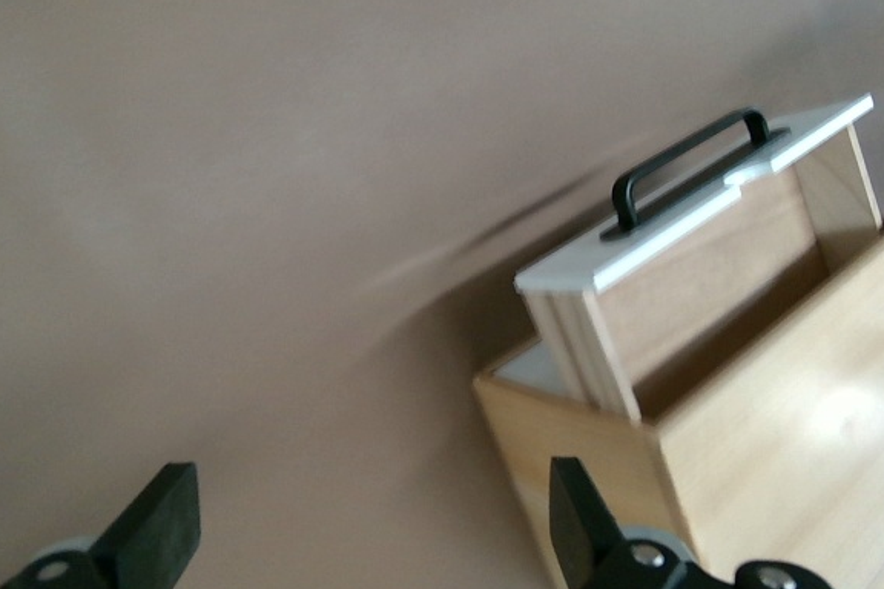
the open drawer located at (702, 286) left/right of gripper - right
tool tip to the open drawer located at (702, 286) along axis - 11.6 inches
